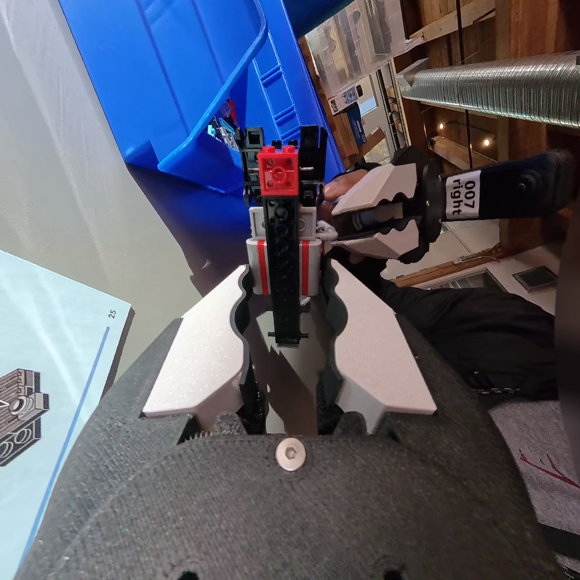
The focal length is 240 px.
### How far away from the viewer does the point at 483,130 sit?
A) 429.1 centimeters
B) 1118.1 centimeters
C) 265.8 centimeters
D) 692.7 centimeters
A) 429.1 centimeters

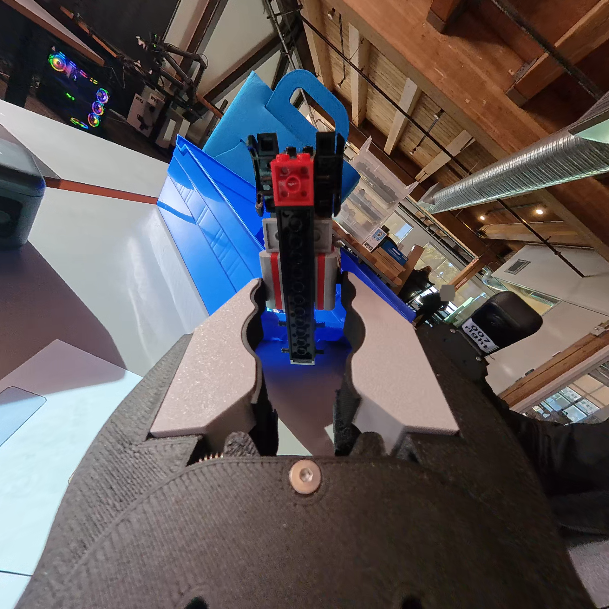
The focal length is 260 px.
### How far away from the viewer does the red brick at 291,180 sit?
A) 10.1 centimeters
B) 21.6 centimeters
A) 10.1 centimeters

